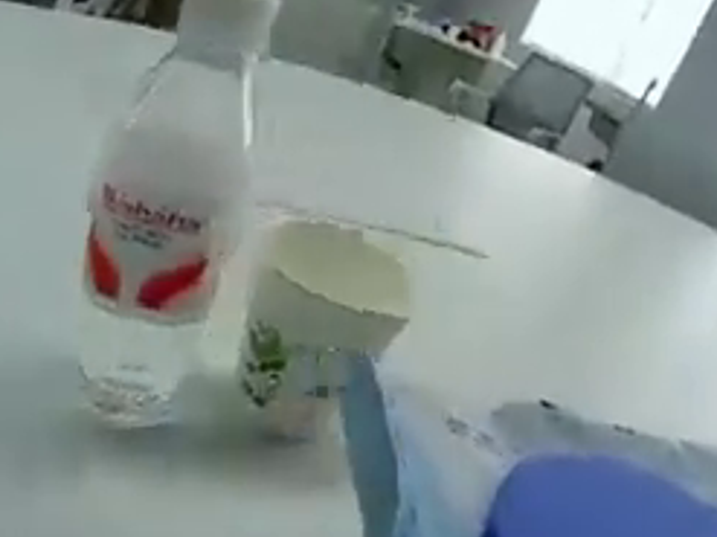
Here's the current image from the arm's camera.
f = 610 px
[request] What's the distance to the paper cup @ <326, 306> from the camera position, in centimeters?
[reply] Around 22.8 centimeters.
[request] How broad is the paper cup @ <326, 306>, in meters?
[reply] 0.058 meters wide.
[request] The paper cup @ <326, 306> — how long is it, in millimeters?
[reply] 95 millimeters end to end.
